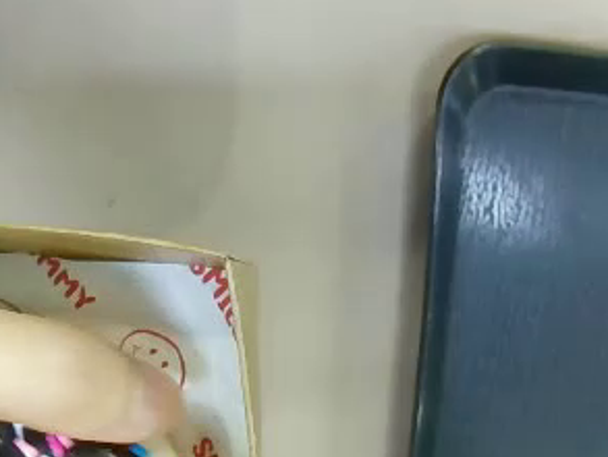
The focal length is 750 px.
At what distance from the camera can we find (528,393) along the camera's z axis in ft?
1.21

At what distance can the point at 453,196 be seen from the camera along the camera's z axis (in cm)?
34.6

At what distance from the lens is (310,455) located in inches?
14.65

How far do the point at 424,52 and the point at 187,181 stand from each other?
0.402 ft

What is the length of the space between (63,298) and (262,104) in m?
0.20

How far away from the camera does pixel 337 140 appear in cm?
34.1

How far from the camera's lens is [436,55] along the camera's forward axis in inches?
13.12

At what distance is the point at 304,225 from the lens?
348 millimetres

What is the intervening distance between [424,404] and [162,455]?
0.23m

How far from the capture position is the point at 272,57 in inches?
13.10

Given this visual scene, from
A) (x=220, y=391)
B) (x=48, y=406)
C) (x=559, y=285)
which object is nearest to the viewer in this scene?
(x=48, y=406)

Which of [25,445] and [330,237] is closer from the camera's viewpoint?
[25,445]

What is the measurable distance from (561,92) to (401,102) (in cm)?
7.8

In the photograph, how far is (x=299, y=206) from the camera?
347 mm

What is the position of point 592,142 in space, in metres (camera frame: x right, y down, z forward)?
(0.139, -0.044, 0.346)

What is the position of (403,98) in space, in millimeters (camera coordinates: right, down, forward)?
(45, -59, 337)

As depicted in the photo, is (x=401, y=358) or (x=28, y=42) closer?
(x=28, y=42)
